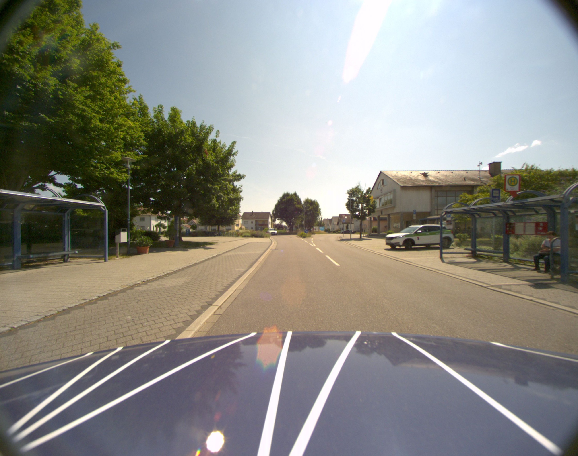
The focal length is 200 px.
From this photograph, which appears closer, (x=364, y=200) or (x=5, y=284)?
(x=5, y=284)

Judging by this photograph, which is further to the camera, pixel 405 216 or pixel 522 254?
pixel 405 216

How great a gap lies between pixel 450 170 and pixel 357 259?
35174 millimetres

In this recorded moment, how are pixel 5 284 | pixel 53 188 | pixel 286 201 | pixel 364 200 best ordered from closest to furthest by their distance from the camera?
pixel 5 284 < pixel 53 188 < pixel 364 200 < pixel 286 201

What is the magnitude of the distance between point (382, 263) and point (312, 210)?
4102cm

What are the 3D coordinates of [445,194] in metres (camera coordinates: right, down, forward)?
(22.11, -5.04, 28.93)

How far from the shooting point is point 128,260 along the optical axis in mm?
9408

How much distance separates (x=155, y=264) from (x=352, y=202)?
86.8 ft

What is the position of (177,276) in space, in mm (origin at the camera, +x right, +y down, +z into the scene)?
(-3811, 1558, 6856)

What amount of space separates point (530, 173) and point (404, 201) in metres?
15.0

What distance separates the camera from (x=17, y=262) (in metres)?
6.55

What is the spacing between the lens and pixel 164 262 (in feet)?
29.6

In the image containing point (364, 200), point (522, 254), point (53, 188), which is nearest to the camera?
point (522, 254)

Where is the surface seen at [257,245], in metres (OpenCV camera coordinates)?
(-2.90, 1.40, 18.26)

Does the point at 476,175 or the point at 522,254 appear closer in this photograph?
the point at 522,254

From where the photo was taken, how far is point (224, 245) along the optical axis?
17.0 m

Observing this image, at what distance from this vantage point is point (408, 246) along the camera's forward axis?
13.2 m

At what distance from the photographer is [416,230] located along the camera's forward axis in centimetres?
1349

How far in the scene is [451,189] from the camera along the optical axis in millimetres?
28947

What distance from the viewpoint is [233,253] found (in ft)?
40.9

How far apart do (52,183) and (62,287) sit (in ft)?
35.9

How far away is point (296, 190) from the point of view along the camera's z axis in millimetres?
52222

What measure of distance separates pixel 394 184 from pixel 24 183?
115 feet
